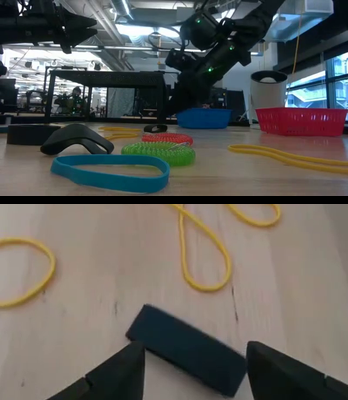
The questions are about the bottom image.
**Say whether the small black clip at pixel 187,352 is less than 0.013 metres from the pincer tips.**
no

